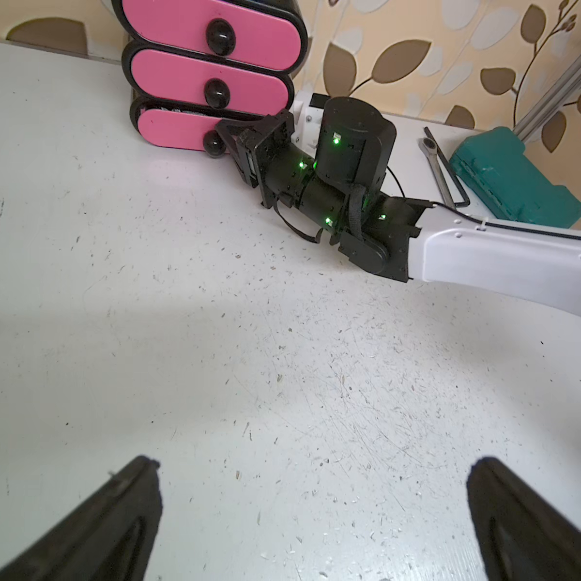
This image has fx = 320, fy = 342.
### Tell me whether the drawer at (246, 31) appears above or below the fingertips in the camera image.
above

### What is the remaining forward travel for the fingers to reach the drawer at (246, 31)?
14.3in

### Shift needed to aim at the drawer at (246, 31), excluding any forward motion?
3.0in left / 6.3in up

